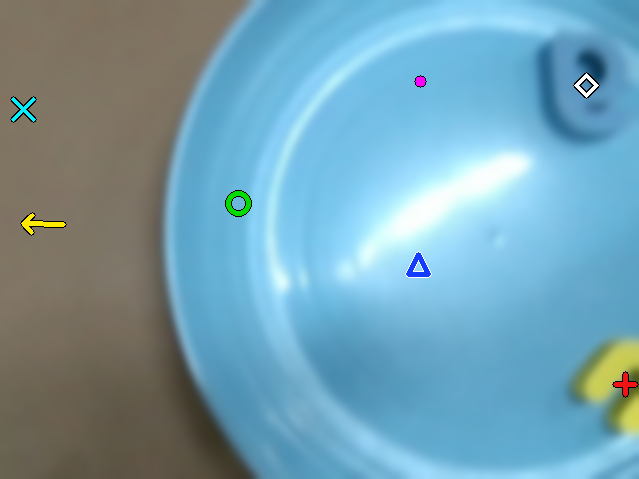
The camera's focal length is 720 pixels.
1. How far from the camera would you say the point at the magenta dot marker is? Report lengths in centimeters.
The point at the magenta dot marker sits about 22.5 cm away.
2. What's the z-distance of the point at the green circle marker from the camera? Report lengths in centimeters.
Close to 20.8 cm.
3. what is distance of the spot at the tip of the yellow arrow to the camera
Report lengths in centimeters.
That's 21.2 cm.
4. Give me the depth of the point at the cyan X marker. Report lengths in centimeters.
Estimated at 21.6 cm.
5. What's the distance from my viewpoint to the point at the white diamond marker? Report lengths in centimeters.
Its depth is about 22.4 cm.
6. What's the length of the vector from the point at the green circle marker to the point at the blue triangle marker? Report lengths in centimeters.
Straight line: 5.8 cm.
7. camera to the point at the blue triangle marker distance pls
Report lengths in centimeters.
21.9 cm or so.
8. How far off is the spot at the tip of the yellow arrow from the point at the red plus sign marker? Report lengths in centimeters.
Estimated: 18.8 cm.
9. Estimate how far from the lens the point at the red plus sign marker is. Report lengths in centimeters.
About 21.7 cm from the camera.
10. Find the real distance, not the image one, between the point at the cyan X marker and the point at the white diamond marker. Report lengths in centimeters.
Approximately 17.4 cm.
